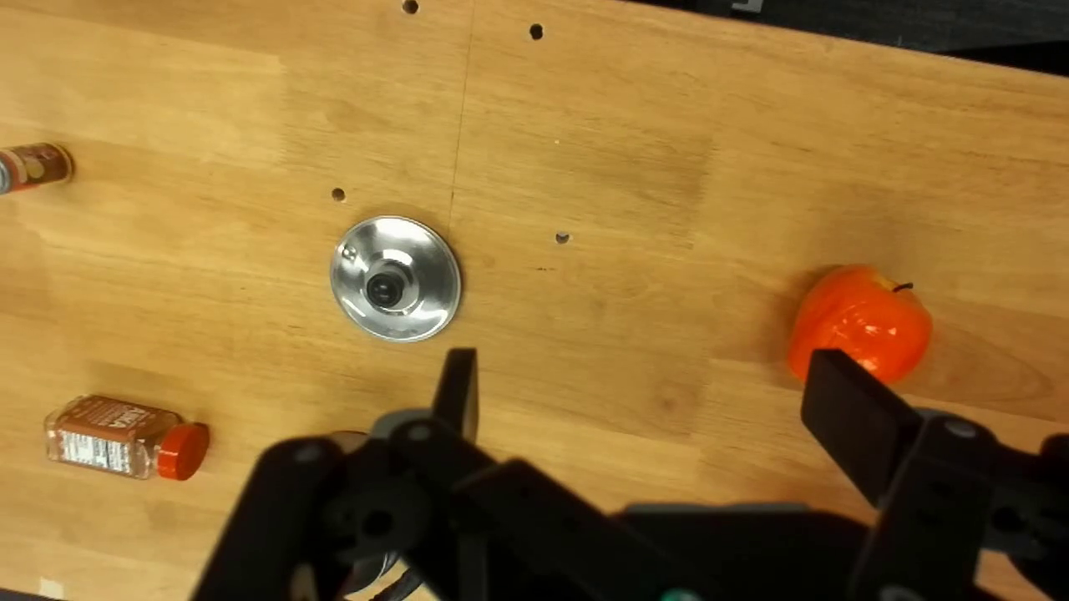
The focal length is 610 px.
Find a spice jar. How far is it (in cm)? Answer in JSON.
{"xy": [109, 435], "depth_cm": 46.7}
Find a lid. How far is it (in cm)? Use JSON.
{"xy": [184, 447], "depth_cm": 48.1}
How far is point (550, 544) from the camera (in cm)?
8.0
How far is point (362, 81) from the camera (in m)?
0.400
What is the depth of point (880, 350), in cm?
35.9
